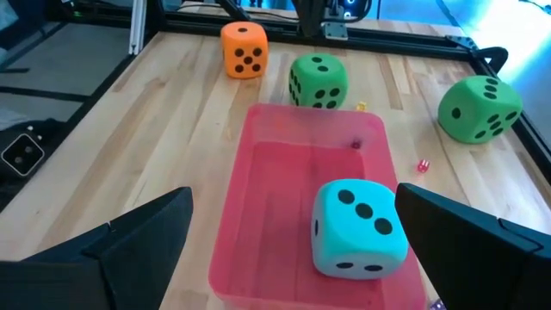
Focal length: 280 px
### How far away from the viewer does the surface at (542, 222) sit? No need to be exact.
approximately 36 cm

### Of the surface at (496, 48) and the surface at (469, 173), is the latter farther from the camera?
no

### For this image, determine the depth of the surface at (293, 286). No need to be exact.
approximately 30 cm

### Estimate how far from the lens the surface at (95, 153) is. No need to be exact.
approximately 40 cm

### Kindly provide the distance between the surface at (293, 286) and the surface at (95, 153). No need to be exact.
approximately 33 cm

